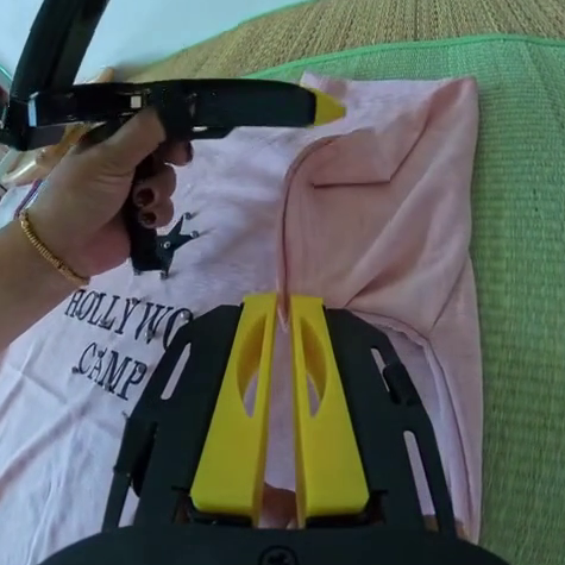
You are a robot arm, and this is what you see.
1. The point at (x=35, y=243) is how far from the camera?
Approximately 16.5 cm.
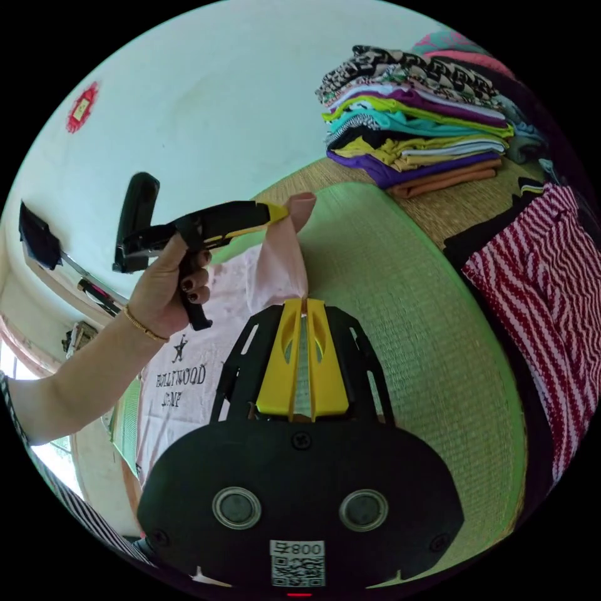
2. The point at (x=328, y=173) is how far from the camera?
Approximately 47.2 cm.
